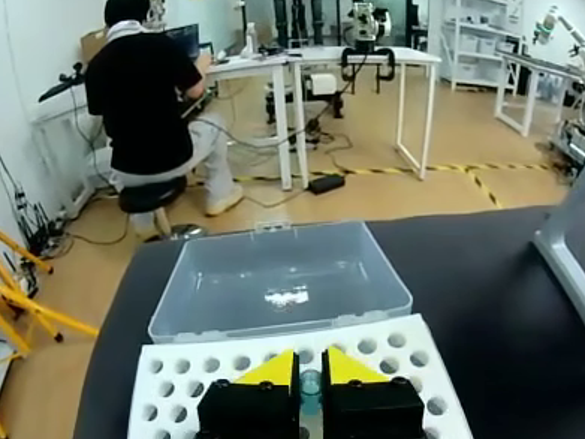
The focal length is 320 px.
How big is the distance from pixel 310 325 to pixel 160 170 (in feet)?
4.075

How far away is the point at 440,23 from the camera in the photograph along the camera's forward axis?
3.531 metres

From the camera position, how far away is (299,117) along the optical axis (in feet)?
5.099

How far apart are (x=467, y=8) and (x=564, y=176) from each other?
2887 mm

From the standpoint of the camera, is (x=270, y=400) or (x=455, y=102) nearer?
(x=270, y=400)

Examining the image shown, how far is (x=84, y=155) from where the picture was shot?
2.062 m

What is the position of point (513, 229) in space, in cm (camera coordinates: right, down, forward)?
(22.1, 0.8, 26.2)

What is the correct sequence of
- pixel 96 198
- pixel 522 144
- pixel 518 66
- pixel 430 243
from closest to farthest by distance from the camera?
pixel 430 243 < pixel 96 198 < pixel 522 144 < pixel 518 66

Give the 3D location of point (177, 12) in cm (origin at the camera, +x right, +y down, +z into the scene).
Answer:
(-194.3, -343.0, 420.7)

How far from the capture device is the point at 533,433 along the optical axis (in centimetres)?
11.5

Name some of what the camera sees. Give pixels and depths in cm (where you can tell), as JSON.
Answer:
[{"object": "white tip rack", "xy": [421, 367], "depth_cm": 10.9}, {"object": "clear plastic box", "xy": [280, 285]}]

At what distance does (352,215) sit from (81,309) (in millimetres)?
1406

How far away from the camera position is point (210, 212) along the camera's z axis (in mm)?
1669

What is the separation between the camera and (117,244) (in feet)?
5.080

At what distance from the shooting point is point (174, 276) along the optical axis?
0.627 feet

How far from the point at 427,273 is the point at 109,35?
1366 millimetres

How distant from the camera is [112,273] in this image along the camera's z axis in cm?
137.6

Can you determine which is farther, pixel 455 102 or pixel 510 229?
pixel 455 102
